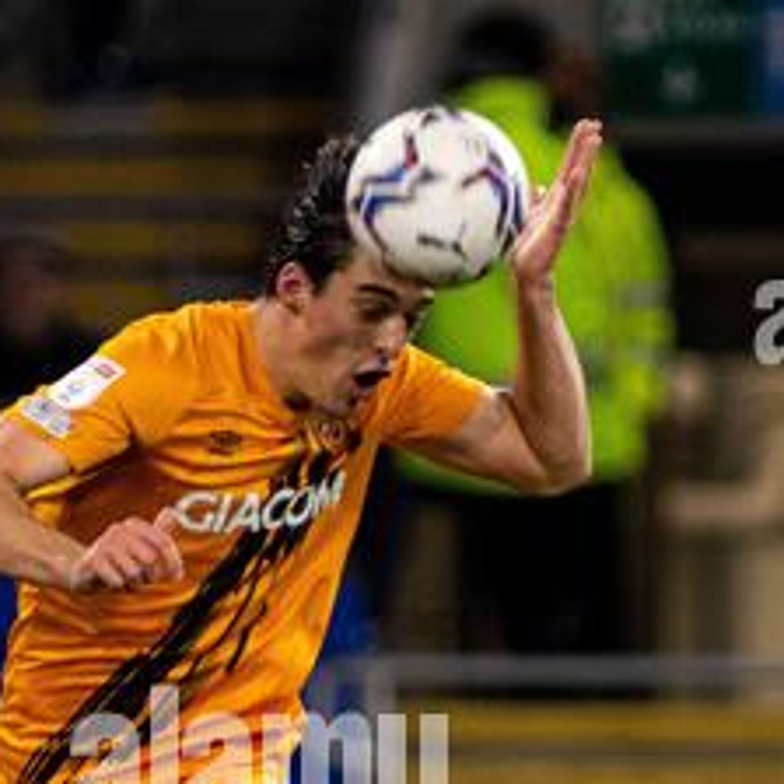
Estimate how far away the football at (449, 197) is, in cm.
834.4
